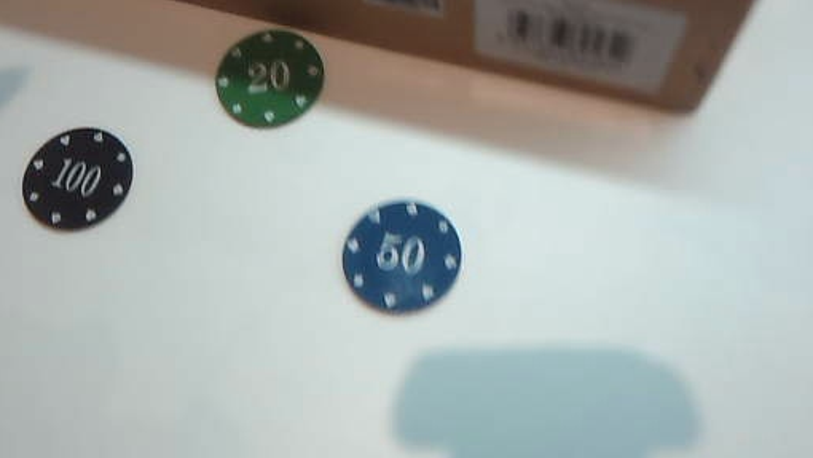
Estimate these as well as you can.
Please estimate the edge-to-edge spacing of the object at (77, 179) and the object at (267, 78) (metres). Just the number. 0.036
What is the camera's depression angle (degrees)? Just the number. 69
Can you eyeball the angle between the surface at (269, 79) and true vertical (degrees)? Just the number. 89
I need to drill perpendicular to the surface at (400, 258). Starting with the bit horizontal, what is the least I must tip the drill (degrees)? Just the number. 89
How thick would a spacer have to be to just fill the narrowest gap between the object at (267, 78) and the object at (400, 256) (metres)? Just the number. 0.045
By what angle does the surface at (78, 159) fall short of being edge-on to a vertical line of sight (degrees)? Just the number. 89
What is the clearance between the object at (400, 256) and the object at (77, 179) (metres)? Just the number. 0.080
